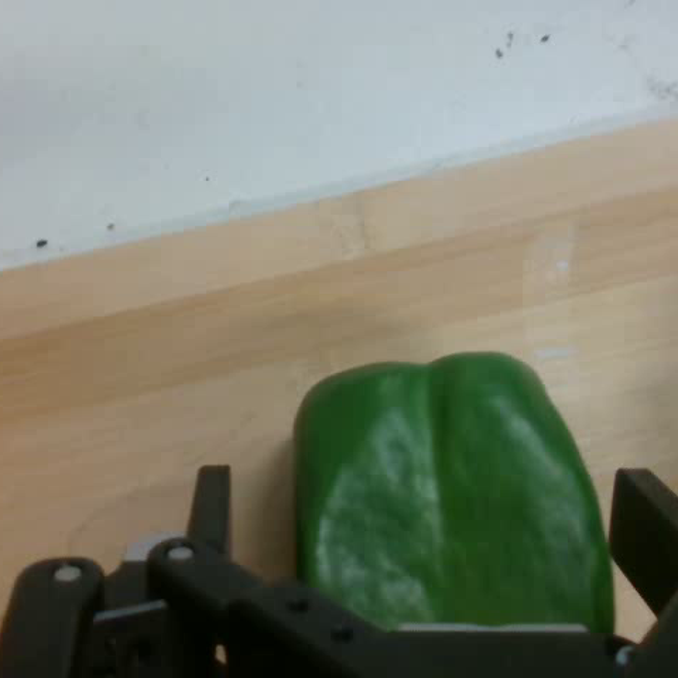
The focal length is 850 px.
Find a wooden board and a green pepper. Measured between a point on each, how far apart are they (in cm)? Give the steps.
Wooden board: pixel (58, 396), depth ≈ 23.5 cm
Green pepper: pixel (448, 509), depth ≈ 16.8 cm
Gap in the image plane ≈ 9.5 cm
Depth gap = 23.5 − 16.8 = 6.7 cm
Total distance = √(gap in the image plane² + depth gap²) = √(9.5² + 6.7²) = 11.6 cm
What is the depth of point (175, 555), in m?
0.13
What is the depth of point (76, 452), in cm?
23.1
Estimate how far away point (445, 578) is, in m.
0.16
